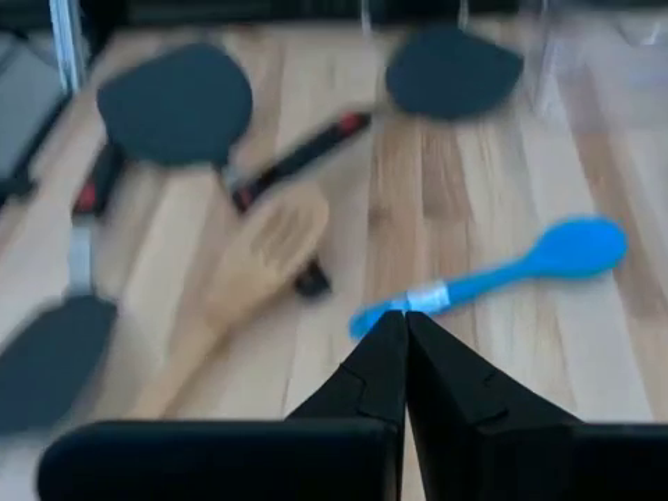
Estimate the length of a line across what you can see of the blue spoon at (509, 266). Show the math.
Physical size ≈ 16.4 cm
Endpoints: (397, 297), (624, 235)
Size in pixels = √((624 − 397)² + (297 − 235)²) = 235 px
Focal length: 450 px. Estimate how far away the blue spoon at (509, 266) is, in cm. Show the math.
Distance from the camera = focal length × physical size / size in pixels = 450 × 16.4 / 235 = 31.4 cm
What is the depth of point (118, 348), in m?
0.309
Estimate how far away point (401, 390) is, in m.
0.067
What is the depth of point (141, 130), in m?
0.389
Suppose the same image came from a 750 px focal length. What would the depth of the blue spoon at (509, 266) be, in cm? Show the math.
Distance from the camera = focal length × physical size / size in pixels = 750 × 16.4 / 235 = 52.3 cm
